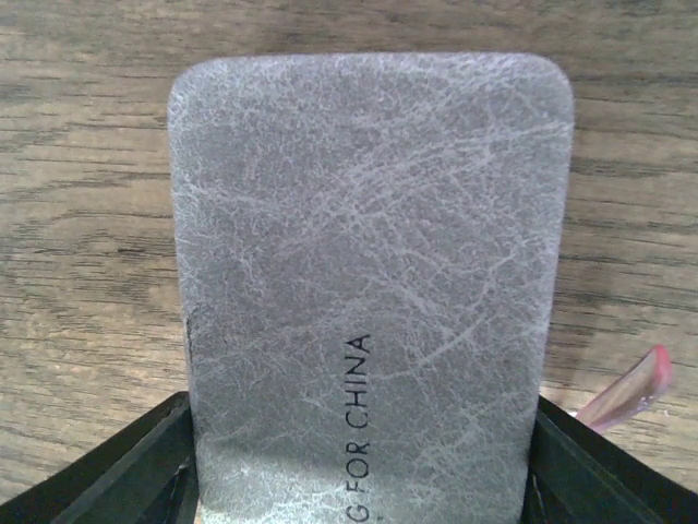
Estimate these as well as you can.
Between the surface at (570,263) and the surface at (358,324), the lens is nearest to the surface at (358,324).
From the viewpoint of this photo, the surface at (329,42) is 10 cm away.
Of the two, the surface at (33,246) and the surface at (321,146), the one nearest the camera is the surface at (321,146).
